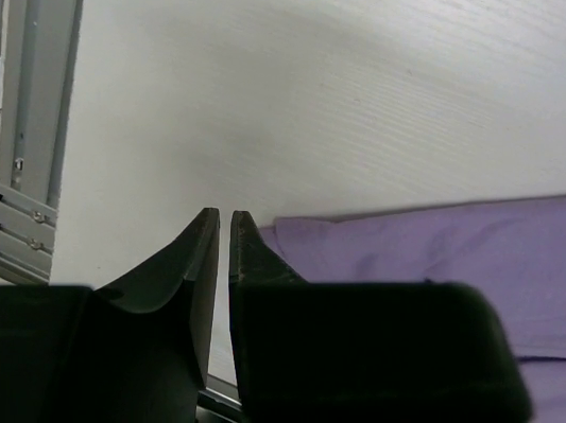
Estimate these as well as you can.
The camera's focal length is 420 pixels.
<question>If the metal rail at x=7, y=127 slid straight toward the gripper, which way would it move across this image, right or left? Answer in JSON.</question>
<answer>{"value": "right"}</answer>
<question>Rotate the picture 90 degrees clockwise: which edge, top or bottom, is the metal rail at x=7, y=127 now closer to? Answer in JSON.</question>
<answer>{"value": "top"}</answer>
